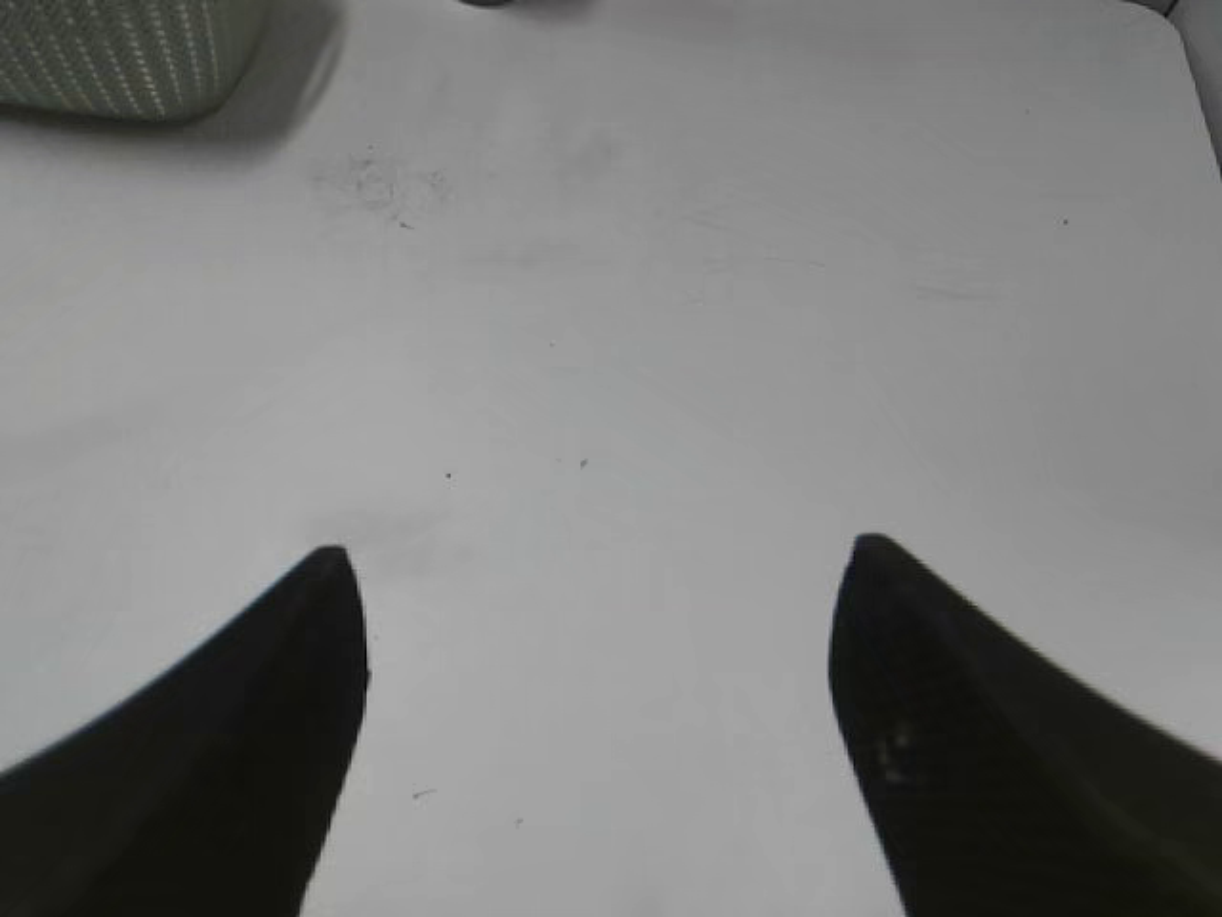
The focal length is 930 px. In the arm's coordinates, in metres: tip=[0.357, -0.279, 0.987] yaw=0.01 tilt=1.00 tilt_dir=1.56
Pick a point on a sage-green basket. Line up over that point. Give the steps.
Sage-green basket: at (111, 58)
Spot straight below the gripper: (570, 858)
Offset right in the picture ≈ -0.196 m
Offset up in the picture ≈ 0.302 m
Picture right, in the arm's axes = (cos(yaw), sin(yaw)) = (cos(0.01), sin(0.01)) = (1.000, 0.010)
Picture up, in the arm's axes = (-sin(yaw), cos(yaw)) = (-0.010, 1.000)
Move = offset right · picture right + offset up · picture up = -0.196 · (1.000, 0.010) + 0.302 · (-0.010, 1.000) = (-0.199, 0.300) m
Goal = tip + move = (0.357, -0.279) + (-0.199, 0.300) = (0.158, 0.021) m
Length of the move = √((-0.199)² + 0.300²) = 0.360 m
Lined up already (within 0.02 m)? 0.360 ≥ 0.02, so no
